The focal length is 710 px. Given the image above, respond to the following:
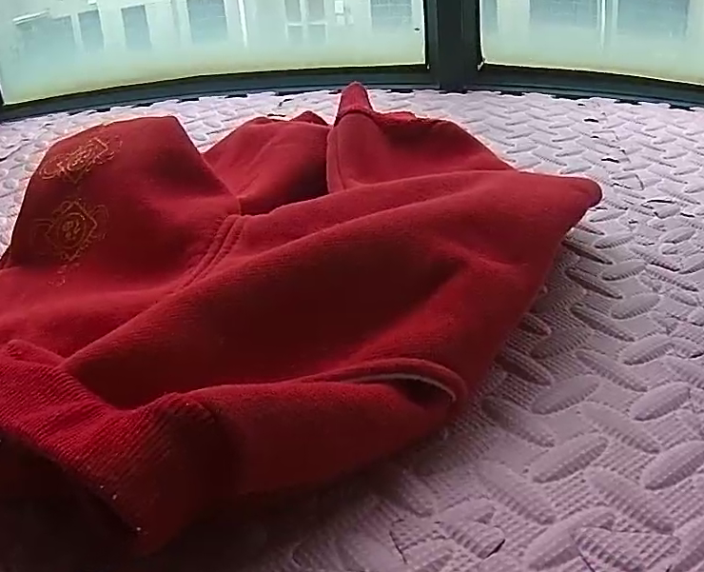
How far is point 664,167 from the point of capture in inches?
19.38

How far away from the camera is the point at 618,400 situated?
10.08 inches

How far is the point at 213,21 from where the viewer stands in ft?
2.563

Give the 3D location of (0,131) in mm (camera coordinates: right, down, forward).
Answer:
(-427, -205, 786)

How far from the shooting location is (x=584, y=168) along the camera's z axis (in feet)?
1.599

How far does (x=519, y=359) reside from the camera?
11.21 inches

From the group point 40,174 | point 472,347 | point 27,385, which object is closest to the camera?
point 27,385

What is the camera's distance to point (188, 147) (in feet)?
1.178

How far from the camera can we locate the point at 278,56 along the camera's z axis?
0.789m

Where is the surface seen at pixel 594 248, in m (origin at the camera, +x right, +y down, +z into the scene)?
(0.132, -0.023, 0.373)

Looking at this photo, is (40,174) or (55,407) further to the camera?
(40,174)

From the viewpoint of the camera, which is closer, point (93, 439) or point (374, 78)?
point (93, 439)

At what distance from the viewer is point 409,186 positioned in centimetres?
33.7

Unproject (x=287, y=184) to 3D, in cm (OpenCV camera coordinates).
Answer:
(-3.8, -6.2, 42.2)

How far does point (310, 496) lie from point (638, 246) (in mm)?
250

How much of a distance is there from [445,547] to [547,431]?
0.219 ft

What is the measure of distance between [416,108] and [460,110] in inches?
1.63

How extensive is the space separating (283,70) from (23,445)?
669 mm

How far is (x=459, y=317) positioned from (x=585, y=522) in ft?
0.276

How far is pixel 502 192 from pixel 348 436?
0.138 metres

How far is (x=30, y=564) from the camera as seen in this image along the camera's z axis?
0.199 meters

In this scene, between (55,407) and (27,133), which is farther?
(27,133)

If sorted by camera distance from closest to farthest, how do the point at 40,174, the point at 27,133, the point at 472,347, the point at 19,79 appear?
the point at 472,347, the point at 40,174, the point at 27,133, the point at 19,79
